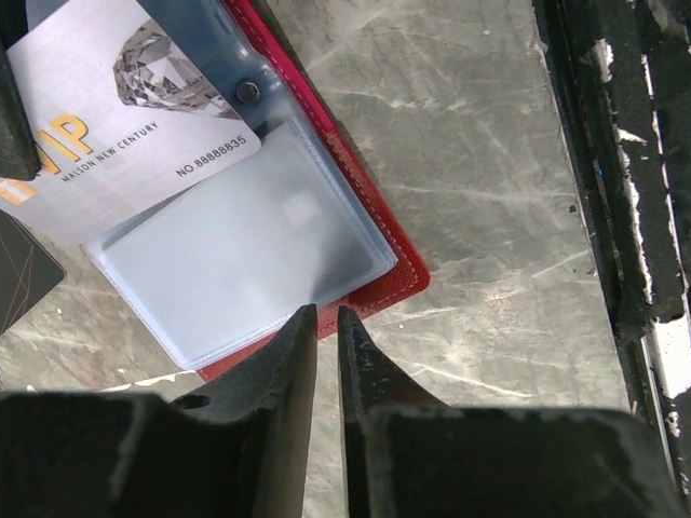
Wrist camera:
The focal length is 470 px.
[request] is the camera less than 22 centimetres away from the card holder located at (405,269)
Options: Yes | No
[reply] Yes
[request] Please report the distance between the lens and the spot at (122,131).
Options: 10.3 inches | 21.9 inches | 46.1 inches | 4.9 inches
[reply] 4.9 inches
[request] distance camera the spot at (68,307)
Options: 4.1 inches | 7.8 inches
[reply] 7.8 inches
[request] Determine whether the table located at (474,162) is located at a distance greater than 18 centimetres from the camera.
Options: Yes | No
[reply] No
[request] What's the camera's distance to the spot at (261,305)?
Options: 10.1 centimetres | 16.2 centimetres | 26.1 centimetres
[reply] 16.2 centimetres
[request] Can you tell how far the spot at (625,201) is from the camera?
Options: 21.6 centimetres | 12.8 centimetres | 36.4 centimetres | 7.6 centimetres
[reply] 12.8 centimetres
